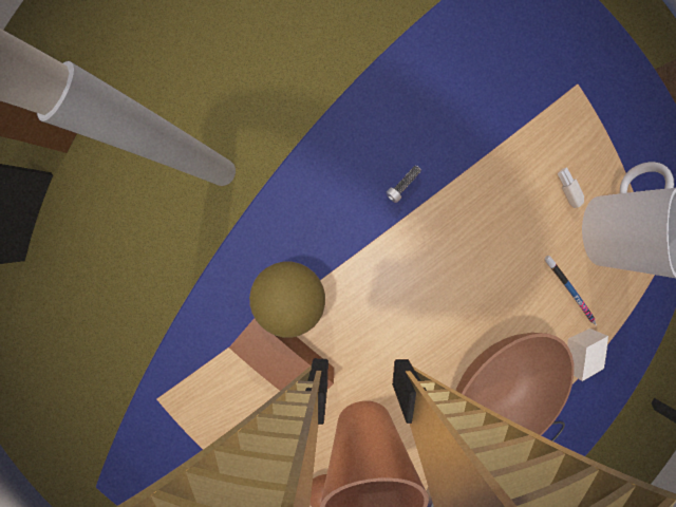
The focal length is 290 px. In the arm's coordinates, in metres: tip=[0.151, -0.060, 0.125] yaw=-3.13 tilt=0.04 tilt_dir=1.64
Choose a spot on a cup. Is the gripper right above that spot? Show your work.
Cup: at (371, 459)
Going straight down, the gripper lands at: (350, 303)
Offset right in the picture: about 0.015 m
Offset up in the picture: about -0.087 m
Picture right, in the arm's axes = (cos(yaw), sin(yaw)) = (cos(-3.13), sin(-3.13)) = (-1.000, -0.012)
Picture up, in the arm's axes = (-sin(yaw), cos(yaw)) = (0.012, -1.000)
Move = offset right * picture right + offset up * picture up = 0.015 * (-1.000, -0.012) + (-0.087) * (0.012, -1.000) = (-0.016, 0.087) m
Goal = tip + move = (0.151, -0.060) + (-0.016, 0.087) = (0.135, 0.027) m
Distance to move = sqrt((-0.016)^2 + 0.087^2) = 0.088 m
Lined up (within 0.02 m)? 0.088 >= 0.02, so no
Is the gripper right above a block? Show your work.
Block: at (275, 355)
Going straight down, the gripper lands at: (350, 303)
Offset right in the picture: about -0.058 m
Offset up in the picture: about -0.037 m
Picture right, in the arm's axes = (cos(yaw), sin(yaw)) = (cos(-3.13), sin(-3.13)) = (-1.000, -0.012)
Picture up, in the arm's axes = (-sin(yaw), cos(yaw)) = (0.012, -1.000)
Move = offset right * picture right + offset up * picture up = -0.058 * (-1.000, -0.012) + (-0.037) * (0.012, -1.000) = (0.058, 0.038) m
Goal = tip + move = (0.151, -0.060) + (0.058, 0.038) = (0.209, -0.022) m
Distance to move = sqrt(0.058^2 + 0.038^2) = 0.069 m
Lined up (within 0.02 m)? 0.069 >= 0.02, so no
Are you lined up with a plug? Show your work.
Plug: at (570, 188)
Going straight down, the gripper lands at: (350, 303)
Offset right in the picture: about 0.218 m
Offset up in the picture: about 0.114 m
Picture right, in the arm's axes = (cos(yaw), sin(yaw)) = (cos(-3.13), sin(-3.13)) = (-1.000, -0.012)
Picture up, in the arm's axes = (-sin(yaw), cos(yaw)) = (0.012, -1.000)
Move = offset right * picture right + offset up * picture up = 0.218 * (-1.000, -0.012) + 0.114 * (0.012, -1.000) = (-0.217, -0.117) m
Goal = tip + move = (0.151, -0.060) + (-0.217, -0.117) = (-0.066, -0.177) m
Distance to move = sqrt((-0.217)^2 + (-0.117)^2) = 0.247 m
Lined up (within 0.02 m)? 0.247 >= 0.02, so no
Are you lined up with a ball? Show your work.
Ball: at (287, 299)
Going straight down, the gripper lands at: (350, 303)
Offset right in the picture: about -0.043 m
Offset up in the picture: about 0.015 m
Picture right, in the arm's axes = (cos(yaw), sin(yaw)) = (cos(-3.13), sin(-3.13)) = (-1.000, -0.012)
Picture up, in the arm's axes = (-sin(yaw), cos(yaw)) = (0.012, -1.000)
Move = offset right * picture right + offset up * picture up = -0.043 * (-1.000, -0.012) + 0.015 * (0.012, -1.000) = (0.043, -0.014) m
Goal = tip + move = (0.151, -0.060) + (0.043, -0.014) = (0.194, -0.074) m
Distance to move = sqrt(0.043^2 + (-0.014)^2) = 0.045 m
Lined up (within 0.02 m)? 0.045 >= 0.02, so no
